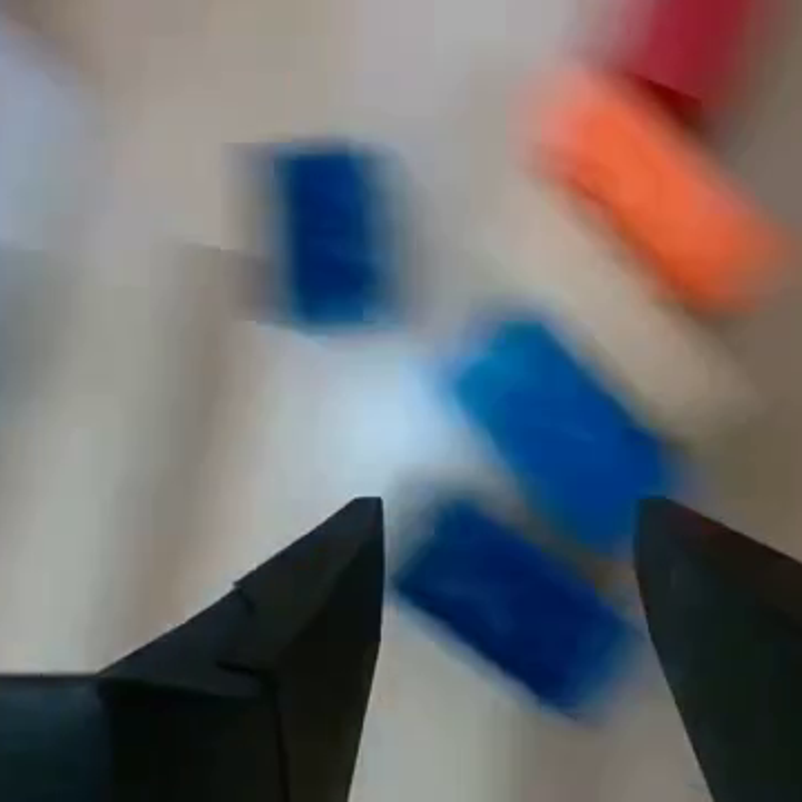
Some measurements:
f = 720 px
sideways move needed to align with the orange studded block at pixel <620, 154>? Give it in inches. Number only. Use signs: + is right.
1.3
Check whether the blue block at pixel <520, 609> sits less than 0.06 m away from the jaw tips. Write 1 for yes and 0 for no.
0
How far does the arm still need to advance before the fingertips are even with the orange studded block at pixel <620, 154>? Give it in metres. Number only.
0.088
